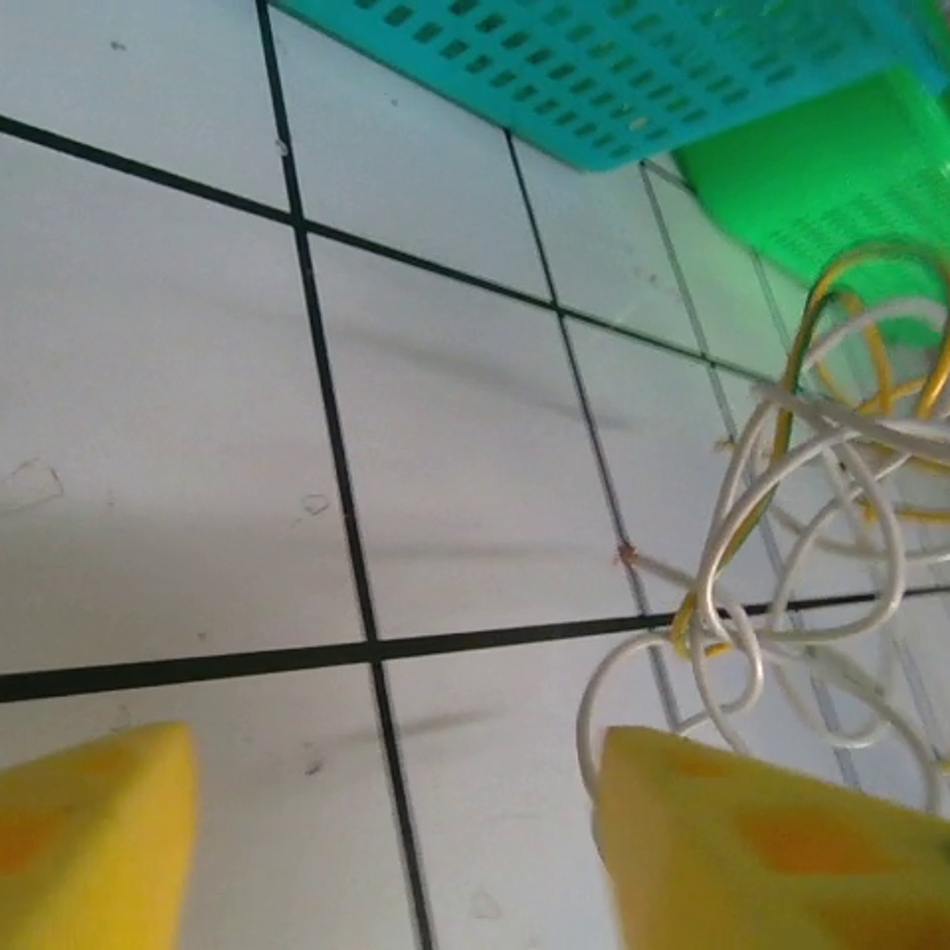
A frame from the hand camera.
1. Is the claw hovering to the left of the green basket at (879, 159)?
(A) Yes (B) No
(A)
2. Suppose the gripper slides to the right. Is it moving toward the teal basket at (610, 84)?
(A) No (B) Yes
(B)
